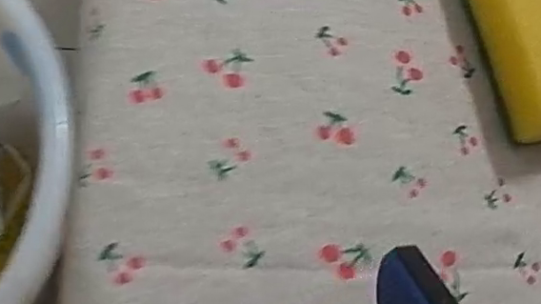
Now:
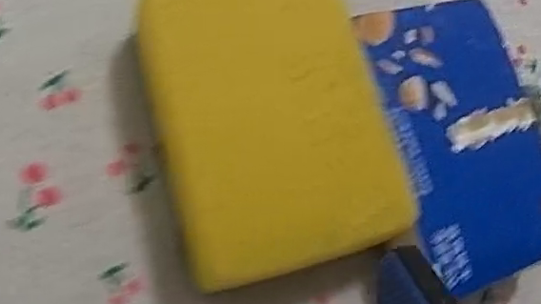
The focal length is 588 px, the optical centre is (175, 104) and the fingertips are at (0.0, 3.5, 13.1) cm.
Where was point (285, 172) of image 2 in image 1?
out of view
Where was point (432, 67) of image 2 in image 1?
out of view
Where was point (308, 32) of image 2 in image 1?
out of view
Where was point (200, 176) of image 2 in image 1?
[535, 57]
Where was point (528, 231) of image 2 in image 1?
out of view
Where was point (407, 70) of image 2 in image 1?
out of view
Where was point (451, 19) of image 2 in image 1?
out of view
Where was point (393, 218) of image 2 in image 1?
out of view
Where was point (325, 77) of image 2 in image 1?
out of view
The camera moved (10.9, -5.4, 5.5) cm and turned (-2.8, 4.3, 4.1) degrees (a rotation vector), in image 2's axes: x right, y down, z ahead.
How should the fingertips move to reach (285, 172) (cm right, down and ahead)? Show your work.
Match in image 1: out of view, so can't triangulate
Estimated depth ≈ 14.3 cm
Right of the camera = (x − centre x) × depth ÷ focal length = (285 − 175) × 14.3 ÷ 588 = 2.7 cm
Down from the camera = (y − centre y) × depth ÷ focal length = (172 − 104) × 14.3 ÷ 588 = 1.7 cm
Offset = (right, down, depth) − fingertips = (2.7, 1.7, 14.3) − (0.0, 3.5, 13.1) = (2.7, -1.8, 1.2) cm
Between the fingers? no
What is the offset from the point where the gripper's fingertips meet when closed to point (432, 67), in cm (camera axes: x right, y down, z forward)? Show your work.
Match in image 1: out of view, so can't triangulate
Estimated depth ≈ 16.6 cm
Right of the camera ≈ 7.8 cm
Down from the camera ≈ -1.1 cm
Offset = (right, down, depth) − fingertips = (7.8, -1.1, 16.6) − (0.0, 3.5, 13.1) = (7.8, -4.6, 3.5) cm
Between the fingers? no
